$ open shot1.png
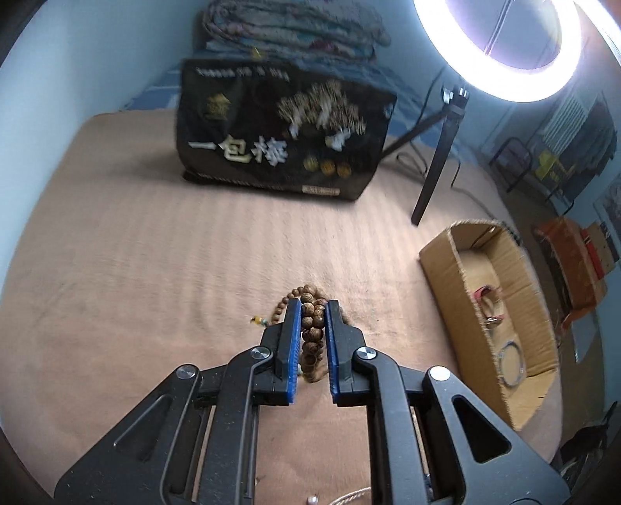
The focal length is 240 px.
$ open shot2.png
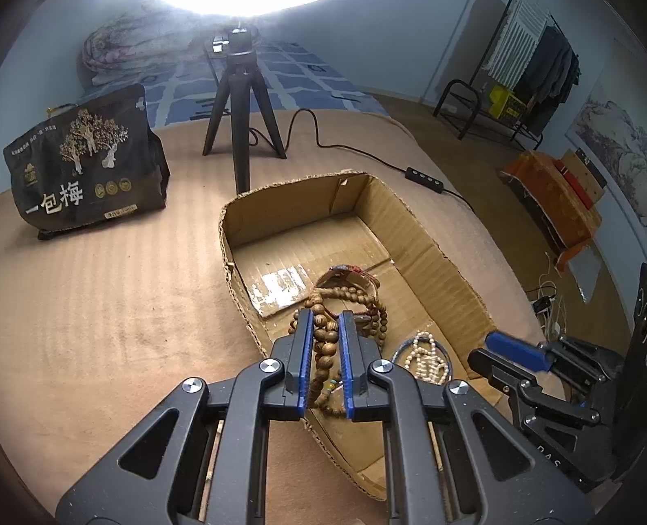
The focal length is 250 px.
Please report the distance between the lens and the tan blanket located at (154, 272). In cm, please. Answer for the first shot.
19.7cm or so.
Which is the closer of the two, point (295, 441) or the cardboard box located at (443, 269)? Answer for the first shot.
Point (295, 441) is closest.
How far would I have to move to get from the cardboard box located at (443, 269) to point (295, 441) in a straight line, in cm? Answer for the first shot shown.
Around 22.7cm, point to point.
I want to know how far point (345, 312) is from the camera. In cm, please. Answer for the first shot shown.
The camera is 22.8cm from point (345, 312).
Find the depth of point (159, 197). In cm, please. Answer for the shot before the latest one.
Roughly 24.1cm from the viewpoint.
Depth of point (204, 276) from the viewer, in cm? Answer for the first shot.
About 21.1cm from the camera.
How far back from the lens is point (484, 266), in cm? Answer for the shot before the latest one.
That's 30.7cm.
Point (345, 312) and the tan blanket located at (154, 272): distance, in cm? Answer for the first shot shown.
~19.1cm
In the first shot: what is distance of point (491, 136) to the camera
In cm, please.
About 149.2cm from the camera.
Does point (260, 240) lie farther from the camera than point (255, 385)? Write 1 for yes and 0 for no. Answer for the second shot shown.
1
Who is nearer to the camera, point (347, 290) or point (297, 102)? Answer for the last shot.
Point (347, 290), I think.
